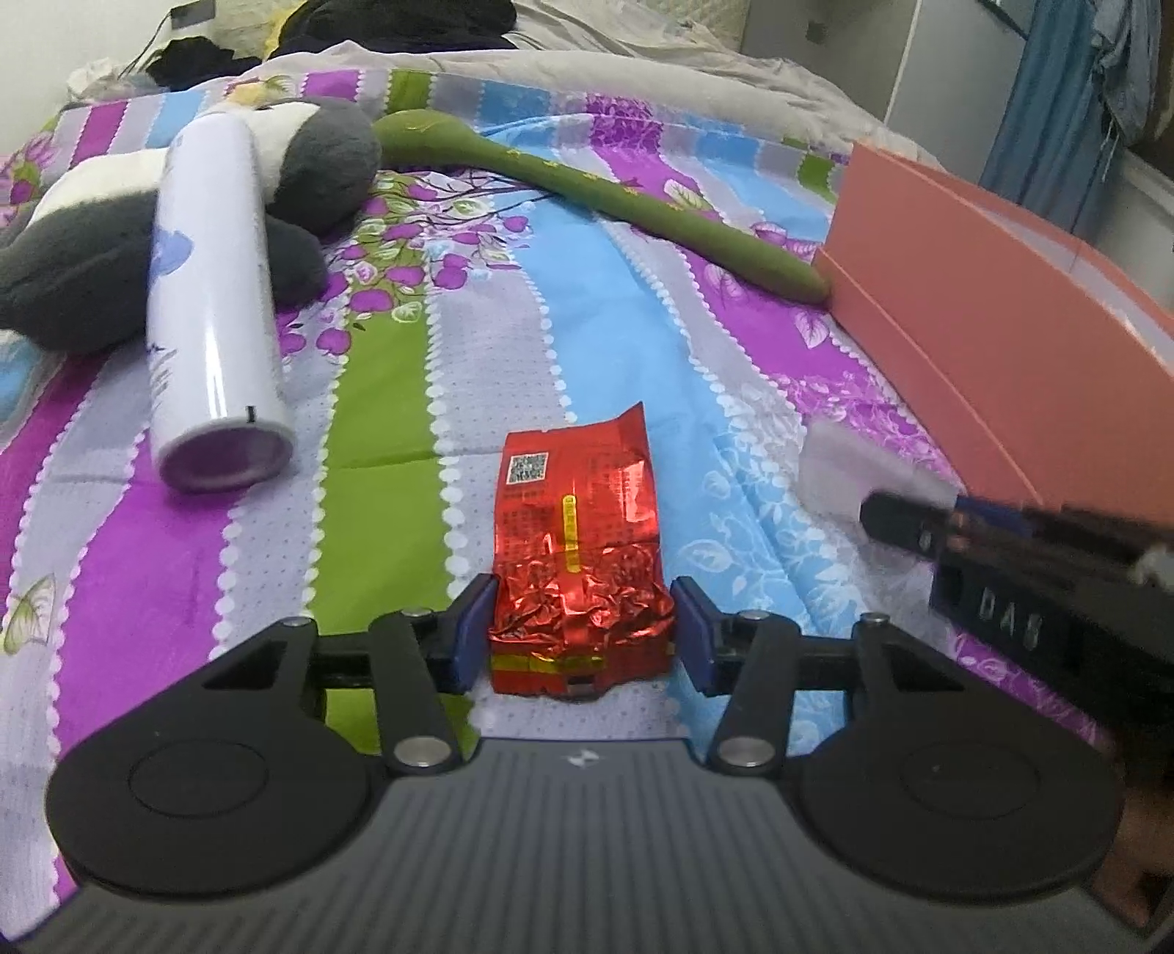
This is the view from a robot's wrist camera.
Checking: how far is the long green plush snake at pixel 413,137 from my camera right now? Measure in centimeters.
41.7 cm

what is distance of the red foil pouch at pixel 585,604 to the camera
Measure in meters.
0.142 m

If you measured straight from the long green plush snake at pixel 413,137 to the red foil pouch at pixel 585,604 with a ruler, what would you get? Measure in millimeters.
459 mm

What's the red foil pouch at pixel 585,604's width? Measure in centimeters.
4.7 cm

